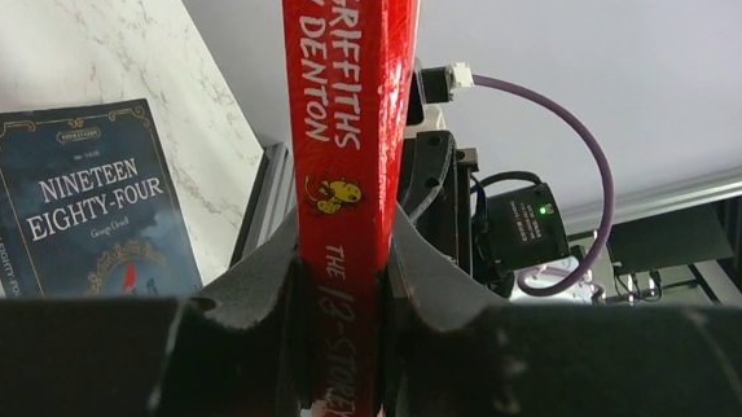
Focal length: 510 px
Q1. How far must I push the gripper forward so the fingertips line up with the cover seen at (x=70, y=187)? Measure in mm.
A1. Roughly 104 mm.

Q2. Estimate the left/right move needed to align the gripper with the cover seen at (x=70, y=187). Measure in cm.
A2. Left by 18.0 cm.

